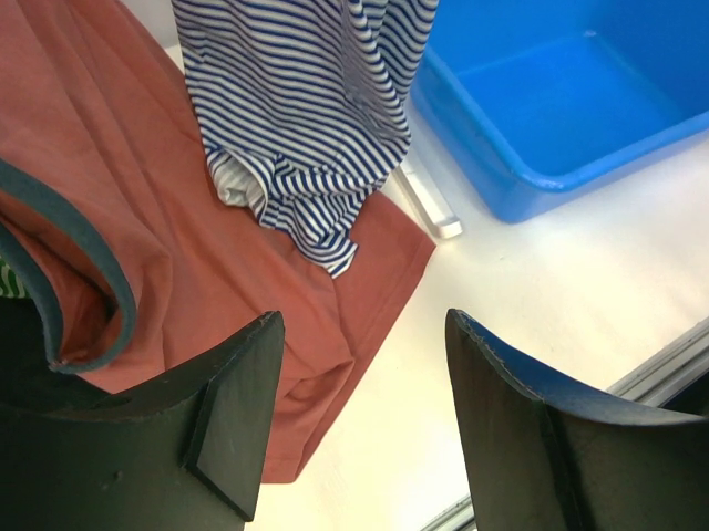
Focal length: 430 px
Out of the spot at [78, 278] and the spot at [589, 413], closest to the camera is the spot at [589, 413].
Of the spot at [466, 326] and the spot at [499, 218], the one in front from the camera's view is the spot at [466, 326].
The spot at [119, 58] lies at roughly 36.1 cm from the camera.
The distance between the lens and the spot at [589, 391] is 8.2 cm.
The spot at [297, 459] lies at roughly 39.5 cm from the camera.
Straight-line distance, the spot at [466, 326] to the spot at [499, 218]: 43.0 cm.
